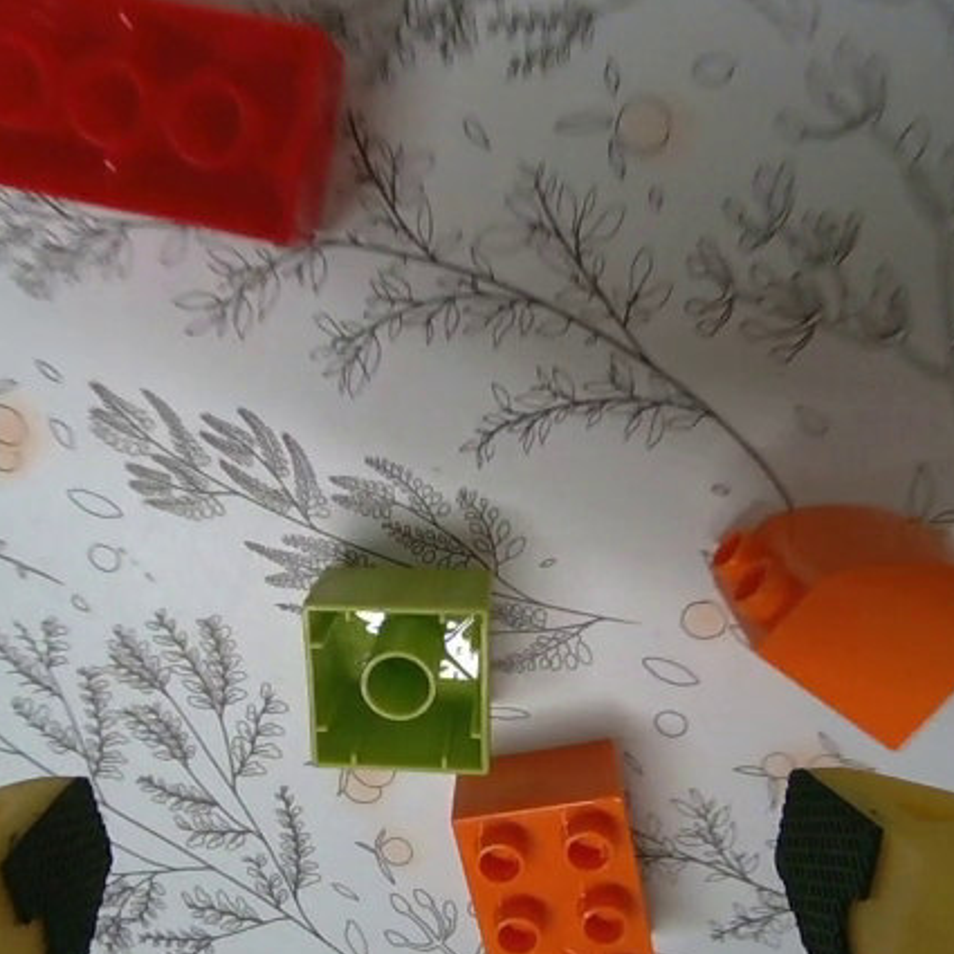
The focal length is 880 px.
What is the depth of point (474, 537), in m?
0.17
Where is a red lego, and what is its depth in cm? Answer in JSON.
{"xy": [54, 86], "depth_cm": 13.2}
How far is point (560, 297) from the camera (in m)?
0.15
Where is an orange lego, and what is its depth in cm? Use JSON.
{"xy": [544, 829], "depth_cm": 15.9}
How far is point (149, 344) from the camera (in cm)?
16.3
